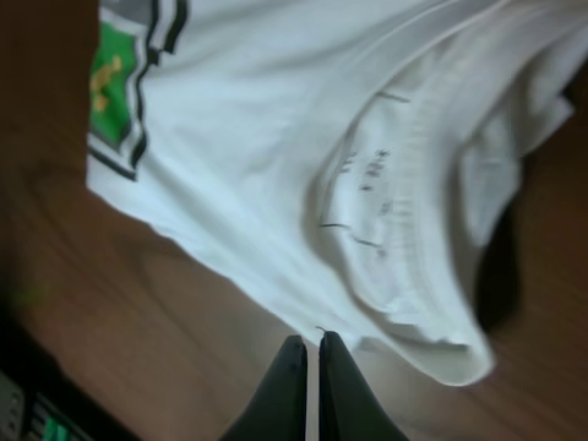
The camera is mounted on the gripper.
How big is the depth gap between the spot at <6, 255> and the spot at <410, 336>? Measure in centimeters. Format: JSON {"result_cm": 18}
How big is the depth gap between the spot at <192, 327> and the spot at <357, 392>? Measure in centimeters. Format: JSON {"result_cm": 21}
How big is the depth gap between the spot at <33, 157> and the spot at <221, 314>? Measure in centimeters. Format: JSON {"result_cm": 5}
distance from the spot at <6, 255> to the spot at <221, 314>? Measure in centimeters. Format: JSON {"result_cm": 23}
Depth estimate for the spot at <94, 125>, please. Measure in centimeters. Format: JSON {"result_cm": 22}
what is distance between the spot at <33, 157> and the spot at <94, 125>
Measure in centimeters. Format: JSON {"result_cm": 13}
